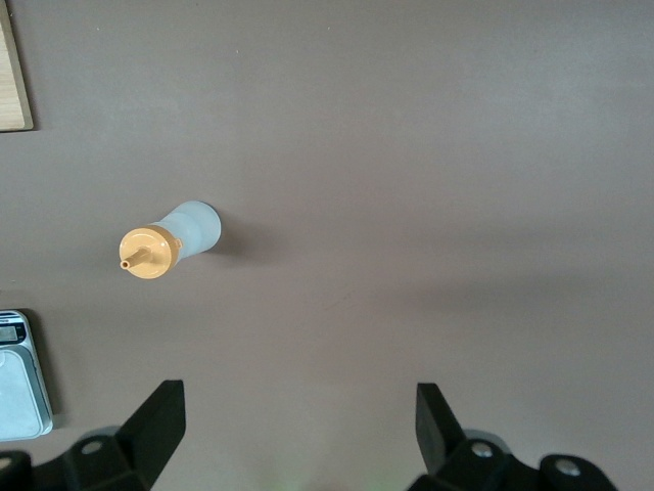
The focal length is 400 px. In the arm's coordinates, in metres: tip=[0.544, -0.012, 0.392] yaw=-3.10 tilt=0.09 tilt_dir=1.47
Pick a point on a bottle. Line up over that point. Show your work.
Bottle: at (153, 248)
Where the gripper would land: (322, 233)
Error right in the picture: about -0.162 m
Error up in the picture: about 0.015 m, ignoring height (the point only appears below the landing spot because of the viewpoint)
Picture right, in the arm's axes = (cos(yaw), sin(yaw)) = (cos(-3.10), sin(-3.10)) = (-0.999, -0.042)
Picture up, in the arm's axes = (-sin(yaw), cos(yaw)) = (0.042, -0.999)
Move = error right * picture right + error up * picture up = -0.162 * (-0.999, -0.042) + 0.015 * (0.042, -0.999) = (0.162, -0.008) m
Goal = tip + move = (0.544, -0.012) + (0.162, -0.008) = (0.706, -0.020) m
Distance to move = sqrt(0.162^2 + (-0.008)^2) = 0.162 m
Lined up before the move (within 0.02 m)? 0.162 >= 0.02, so no
